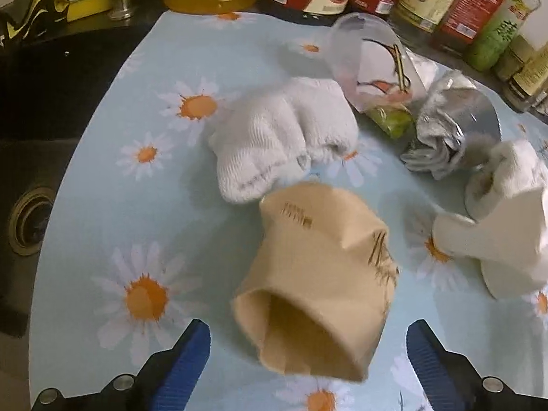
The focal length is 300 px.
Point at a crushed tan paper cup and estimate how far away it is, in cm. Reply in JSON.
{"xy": [314, 281], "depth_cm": 9.8}
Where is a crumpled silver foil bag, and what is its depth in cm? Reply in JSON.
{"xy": [452, 128], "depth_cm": 17.0}
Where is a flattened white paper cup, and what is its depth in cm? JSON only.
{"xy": [515, 233], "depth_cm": 13.0}
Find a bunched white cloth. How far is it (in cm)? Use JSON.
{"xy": [280, 142], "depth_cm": 13.9}
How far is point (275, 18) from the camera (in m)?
0.25
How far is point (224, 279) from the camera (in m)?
0.15
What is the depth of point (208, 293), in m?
0.14
